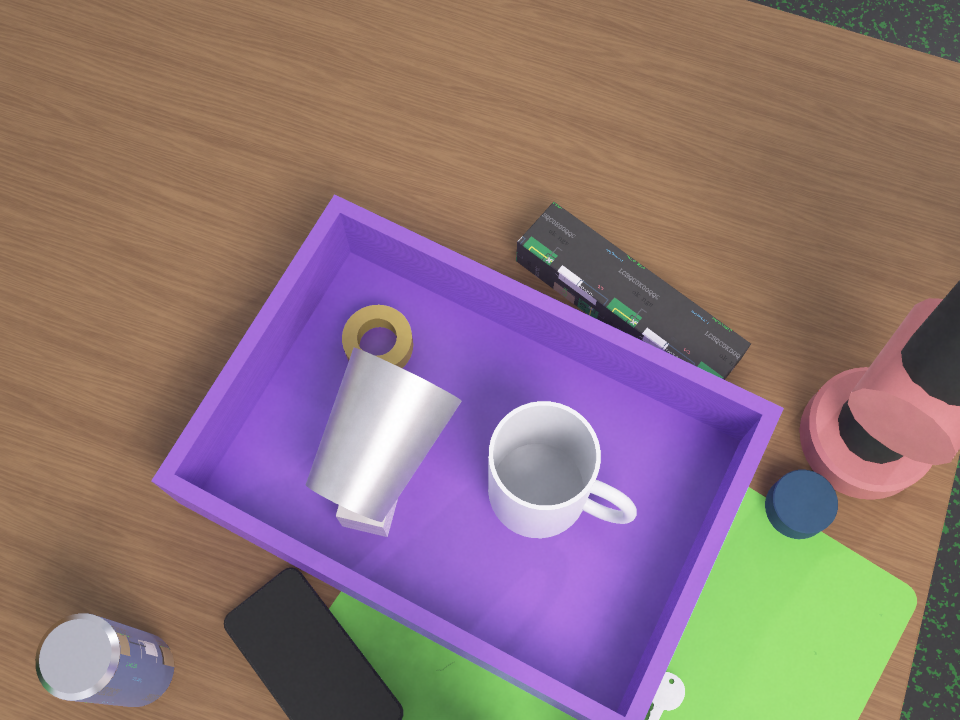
I want to know how far the cup at (377, 435) is from the camera. In centimetres, please. Roughly 73.1 cm.
How far are the cup at (377, 435) and the cylinder at (801, 504) from each other, in centimetres? Roughly 32.7 cm.
From this vantage point, how far off is the cylinder at (801, 504), in centimetres? Roughly 80.9 cm.
